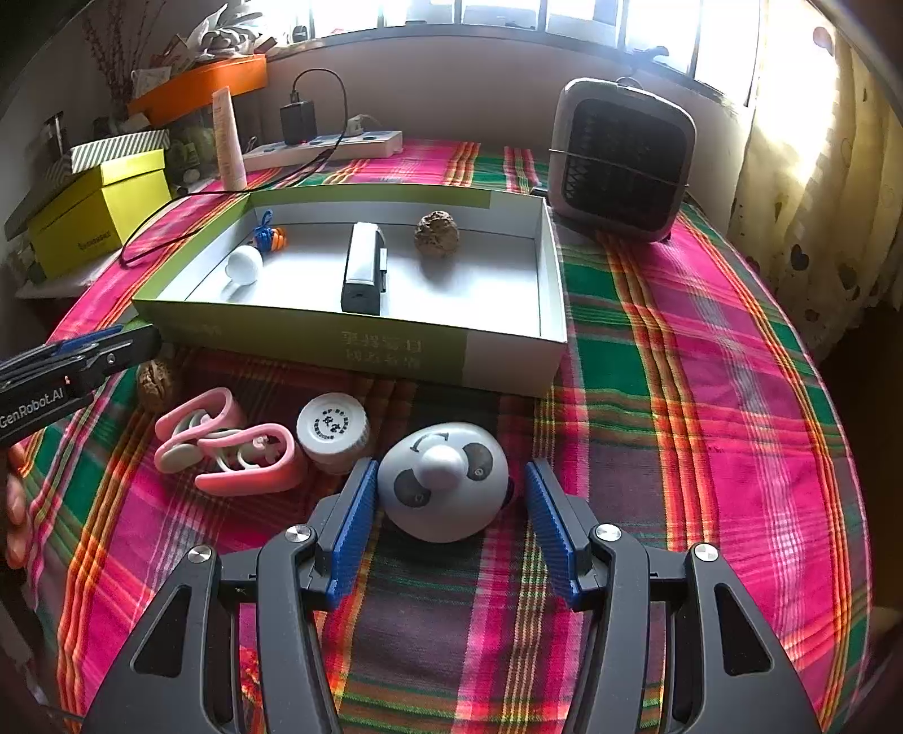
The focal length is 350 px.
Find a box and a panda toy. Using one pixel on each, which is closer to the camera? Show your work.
Box: at (362, 345), depth ≈ 14.0 cm
Panda toy: at (443, 483), depth ≈ 10.4 cm
Compare the depths: 10.4 < 14.0
Closer: panda toy
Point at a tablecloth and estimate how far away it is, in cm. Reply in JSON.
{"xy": [706, 396], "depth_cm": 15.3}
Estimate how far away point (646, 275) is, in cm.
22.2
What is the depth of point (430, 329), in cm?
12.7
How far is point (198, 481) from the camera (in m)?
0.10
